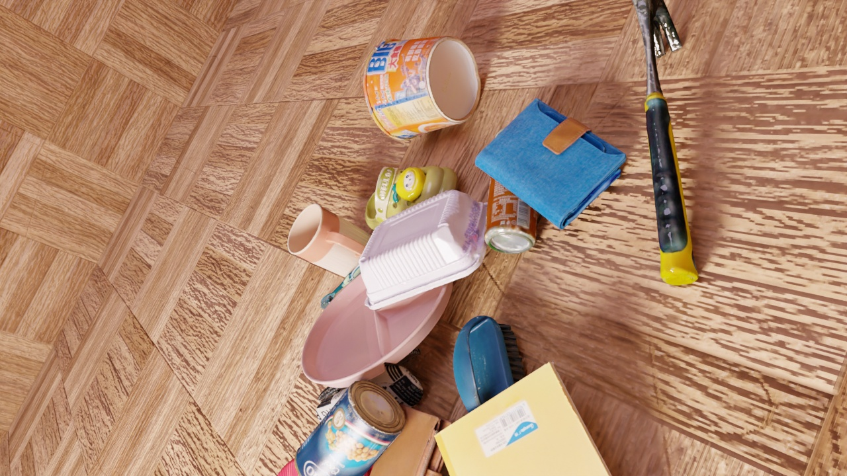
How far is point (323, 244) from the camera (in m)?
0.87
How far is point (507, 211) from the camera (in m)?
0.68
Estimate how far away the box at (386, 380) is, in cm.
75.9
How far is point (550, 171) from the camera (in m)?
0.64
